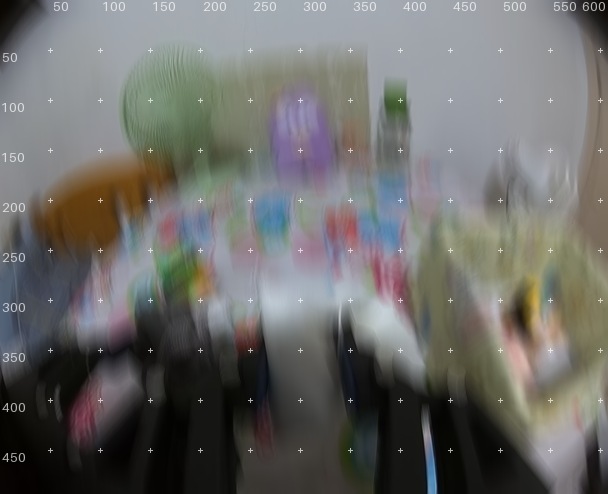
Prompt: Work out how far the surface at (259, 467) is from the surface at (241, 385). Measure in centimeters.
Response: About 11.7 centimeters.

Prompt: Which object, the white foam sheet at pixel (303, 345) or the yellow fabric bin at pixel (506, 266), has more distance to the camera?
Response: The yellow fabric bin.

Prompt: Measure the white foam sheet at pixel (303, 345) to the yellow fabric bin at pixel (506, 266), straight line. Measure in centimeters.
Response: About 20.9 centimeters.

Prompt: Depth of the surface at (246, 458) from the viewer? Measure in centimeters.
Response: About 12.2 centimeters.

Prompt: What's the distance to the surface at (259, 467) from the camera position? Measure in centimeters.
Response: About 11.6 centimeters.

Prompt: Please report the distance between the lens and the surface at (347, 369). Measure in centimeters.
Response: About 7.9 centimeters.

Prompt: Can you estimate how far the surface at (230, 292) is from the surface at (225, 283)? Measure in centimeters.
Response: About 1.7 centimeters.

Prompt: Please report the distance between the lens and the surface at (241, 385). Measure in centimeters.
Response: About 7.0 centimeters.

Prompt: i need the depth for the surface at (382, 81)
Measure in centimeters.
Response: About 49.6 centimeters.

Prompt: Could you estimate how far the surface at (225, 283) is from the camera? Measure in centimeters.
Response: About 27.2 centimeters.

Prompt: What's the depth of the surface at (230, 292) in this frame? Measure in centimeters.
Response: About 26.0 centimeters.

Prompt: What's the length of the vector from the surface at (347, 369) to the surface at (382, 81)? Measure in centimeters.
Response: About 65.3 centimeters.

